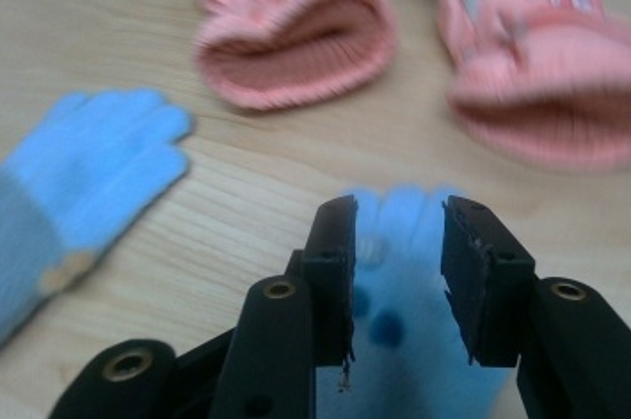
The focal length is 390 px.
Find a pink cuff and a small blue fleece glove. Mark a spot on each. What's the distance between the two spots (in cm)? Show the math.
Pink cuff: pixel (288, 52), depth ≈ 18.8 cm
Small blue fleece glove: pixel (416, 386), depth ≈ 12.3 cm
Difference across the image ≈ 14.4 cm
Depth difference = 18.8 - 12.3 = 6.5 cm
Total distance = √(difference across the image² + depth difference²) = √(14.4² + 6.5²) = 15.8 cm
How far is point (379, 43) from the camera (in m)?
0.198
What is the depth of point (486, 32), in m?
0.187
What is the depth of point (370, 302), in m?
0.131
